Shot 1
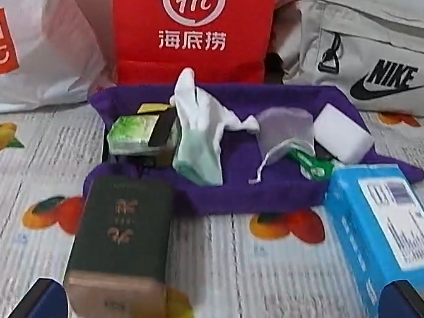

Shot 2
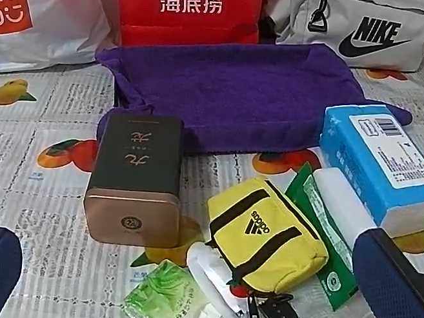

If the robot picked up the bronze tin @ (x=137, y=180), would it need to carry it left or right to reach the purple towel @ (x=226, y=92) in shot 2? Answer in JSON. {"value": "right"}
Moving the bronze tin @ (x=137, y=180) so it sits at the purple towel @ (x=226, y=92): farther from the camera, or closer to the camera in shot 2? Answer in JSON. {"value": "farther"}
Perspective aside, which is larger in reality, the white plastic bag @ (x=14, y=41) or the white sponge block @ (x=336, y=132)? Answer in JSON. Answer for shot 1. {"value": "white plastic bag"}
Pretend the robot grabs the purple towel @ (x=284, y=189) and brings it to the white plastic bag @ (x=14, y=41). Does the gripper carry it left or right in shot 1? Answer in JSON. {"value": "left"}
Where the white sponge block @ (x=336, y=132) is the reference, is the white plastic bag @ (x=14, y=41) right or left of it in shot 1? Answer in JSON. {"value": "left"}
